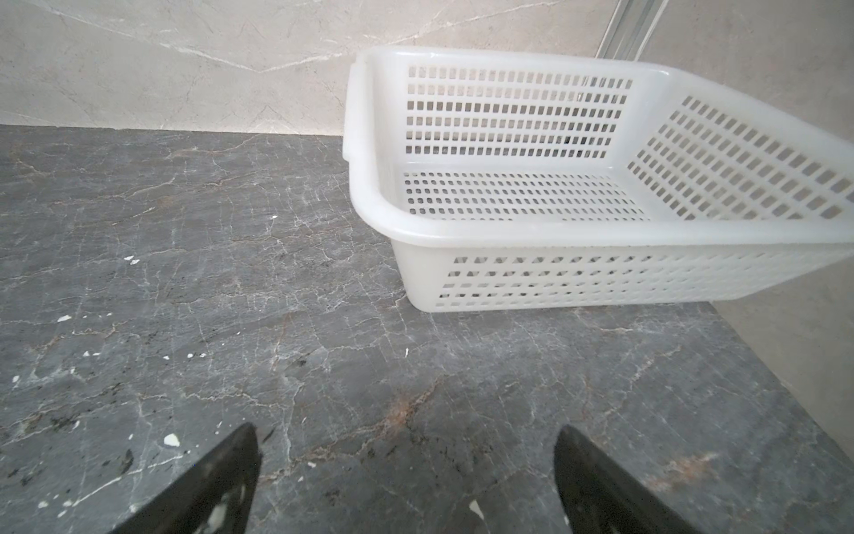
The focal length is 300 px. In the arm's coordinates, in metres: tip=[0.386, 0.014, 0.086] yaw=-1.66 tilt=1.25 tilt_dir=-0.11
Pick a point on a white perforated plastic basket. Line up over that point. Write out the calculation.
White perforated plastic basket: pixel (553, 180)
Going straight down, the gripper lands at: (397, 490)
Error right in the image ≈ 0.173 m
Error up in the image ≈ 0.281 m
Image right, in the arm's axes = (cos(yaw), sin(yaw)) = (cos(-1.66), sin(-1.66)) = (-0.089, -0.996)
Image up, in the arm's axes = (-sin(yaw), cos(yaw)) = (0.996, -0.089)
Move = error right × image right + error up × image up = 0.173 × (-0.089, -0.996) + 0.281 × (0.996, -0.089) = (0.264, -0.197) m
Goal = tip + move = (0.386, 0.014) + (0.264, -0.197) = (0.650, -0.183) m
Distance to move = √(0.264² + (-0.197)²) = 0.329 m
Already lined up (within 0.02 m)? 0.329 ≥ 0.02, so no
